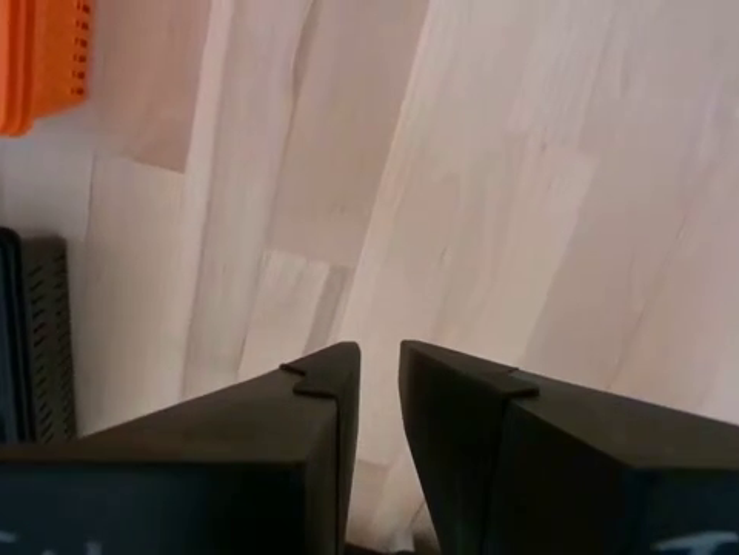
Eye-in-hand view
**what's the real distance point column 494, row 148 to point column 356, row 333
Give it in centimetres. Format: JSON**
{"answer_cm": 11.0}

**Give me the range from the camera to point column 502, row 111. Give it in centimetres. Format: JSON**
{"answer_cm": 22.5}

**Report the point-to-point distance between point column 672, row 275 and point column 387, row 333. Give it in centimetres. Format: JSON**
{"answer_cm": 13.7}

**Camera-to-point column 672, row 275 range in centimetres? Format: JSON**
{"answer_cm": 24.3}

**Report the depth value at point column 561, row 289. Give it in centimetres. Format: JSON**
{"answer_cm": 24.6}

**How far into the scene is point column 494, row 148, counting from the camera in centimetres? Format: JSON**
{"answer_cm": 22.9}

